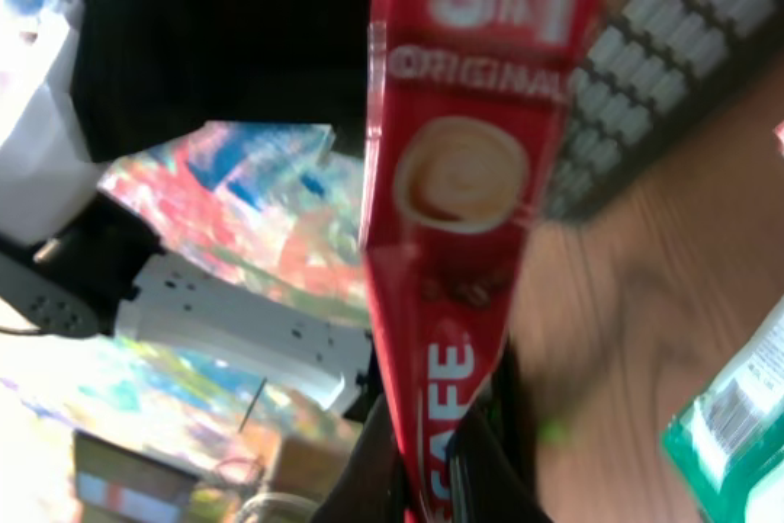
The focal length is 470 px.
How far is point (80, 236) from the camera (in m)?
0.34
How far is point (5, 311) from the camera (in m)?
0.32
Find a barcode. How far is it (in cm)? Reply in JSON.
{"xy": [732, 414], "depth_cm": 25.1}
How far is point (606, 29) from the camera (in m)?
0.37
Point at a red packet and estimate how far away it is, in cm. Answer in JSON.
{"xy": [474, 58], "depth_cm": 6.4}
